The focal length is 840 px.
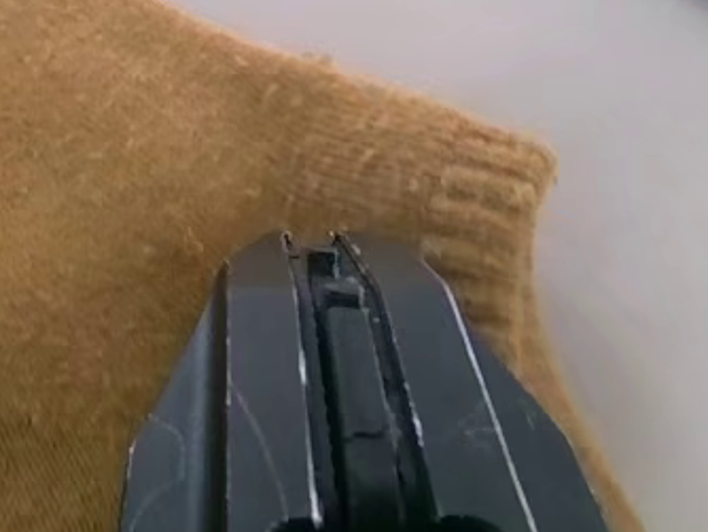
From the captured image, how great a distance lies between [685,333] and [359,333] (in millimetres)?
74

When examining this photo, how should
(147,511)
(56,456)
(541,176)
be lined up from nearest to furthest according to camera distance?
(147,511) < (56,456) < (541,176)

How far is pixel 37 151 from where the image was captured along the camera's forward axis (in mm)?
102

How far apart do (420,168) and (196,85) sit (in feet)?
0.110

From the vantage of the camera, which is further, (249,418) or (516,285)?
(516,285)

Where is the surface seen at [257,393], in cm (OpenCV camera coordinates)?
(-0.8, 1.0, 6.5)

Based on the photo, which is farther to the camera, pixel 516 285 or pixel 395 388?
pixel 516 285

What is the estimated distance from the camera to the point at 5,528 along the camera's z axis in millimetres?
79

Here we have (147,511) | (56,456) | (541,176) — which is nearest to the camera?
(147,511)

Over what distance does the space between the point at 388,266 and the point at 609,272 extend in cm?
5.8

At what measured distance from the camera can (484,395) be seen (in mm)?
69

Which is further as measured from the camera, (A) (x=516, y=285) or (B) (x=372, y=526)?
(A) (x=516, y=285)

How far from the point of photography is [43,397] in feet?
0.279

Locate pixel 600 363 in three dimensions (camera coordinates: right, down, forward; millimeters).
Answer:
(34, 13, 124)

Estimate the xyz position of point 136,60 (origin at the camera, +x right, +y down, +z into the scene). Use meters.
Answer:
(-0.031, -0.029, 0.114)

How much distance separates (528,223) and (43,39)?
0.234ft

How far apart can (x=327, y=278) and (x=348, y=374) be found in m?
0.017

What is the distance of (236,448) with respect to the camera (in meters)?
0.061

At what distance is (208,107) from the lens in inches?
4.34

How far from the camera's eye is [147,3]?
0.121 meters

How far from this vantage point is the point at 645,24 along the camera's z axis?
168 millimetres

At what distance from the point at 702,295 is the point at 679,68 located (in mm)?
51

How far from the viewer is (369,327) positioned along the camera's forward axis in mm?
74
